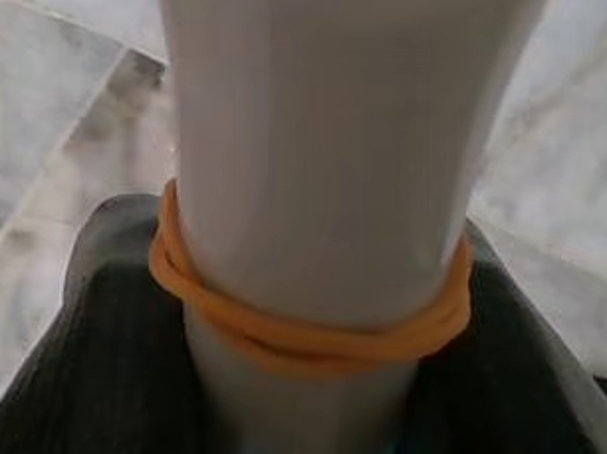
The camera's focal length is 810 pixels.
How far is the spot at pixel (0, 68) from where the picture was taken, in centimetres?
66.2 centimetres
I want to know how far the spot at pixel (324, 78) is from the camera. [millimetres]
62 millimetres
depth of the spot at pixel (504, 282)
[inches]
3.0 inches
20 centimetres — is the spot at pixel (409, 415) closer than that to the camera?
yep
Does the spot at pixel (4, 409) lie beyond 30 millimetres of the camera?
yep
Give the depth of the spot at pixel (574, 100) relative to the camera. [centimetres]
71.6 centimetres
